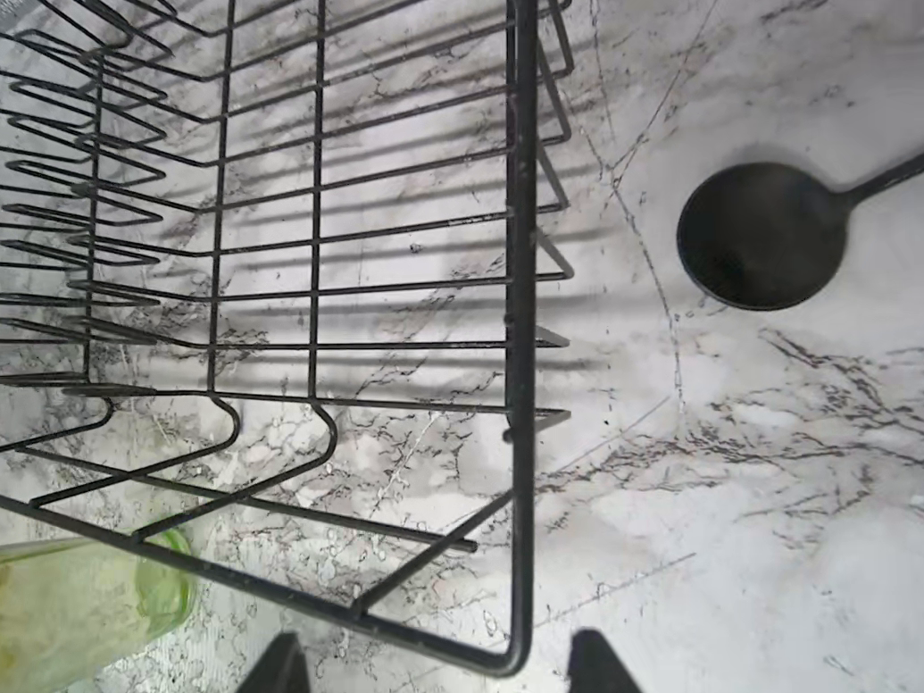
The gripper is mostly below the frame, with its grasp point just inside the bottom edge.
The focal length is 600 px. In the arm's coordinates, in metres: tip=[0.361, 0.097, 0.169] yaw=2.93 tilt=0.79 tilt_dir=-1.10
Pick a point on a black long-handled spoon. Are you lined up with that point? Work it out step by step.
Black long-handled spoon: at (759, 235)
Where the gripper would land if it went straight down: (544, 603)
Offset right in the picture ≈ 0.038 m
Offset up in the picture ≈ 0.095 m
Picture right, in the arm's axes = (cos(yaw), sin(yaw)) = (cos(2.93), sin(2.93)) = (-0.978, 0.210)
Picture up, in the arm's axes = (-sin(yaw), cos(yaw)) = (-0.210, -0.978)
Move = offset right × picture right + offset up × picture up = 0.038 × (-0.978, 0.210) + 0.095 × (-0.210, -0.978) = (-0.057, -0.085) m
Target = tip + move = (0.361, 0.097) + (-0.057, -0.085) = (0.304, 0.012) m
Length of the move = √((-0.057)² + (-0.085)²) = 0.102 m
Lined up (within 0.02 m)? 0.102 ≥ 0.02, so no
